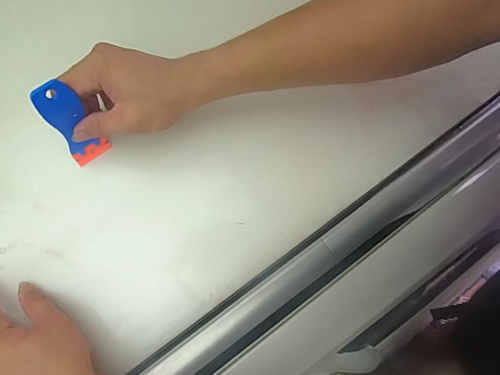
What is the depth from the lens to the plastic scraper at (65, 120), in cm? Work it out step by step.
Edge pixels: (43, 83), (97, 157)
Real size across the line of sight ~ 8.8 cm
Apparent size = sqrt((97 - 43)**2 + (157 - 83)**2) = 92 px
Focal length ~ 330 px
Distance = focal length * real size / apparent size = 330 * 8.8 / 92 = 31.6 cm
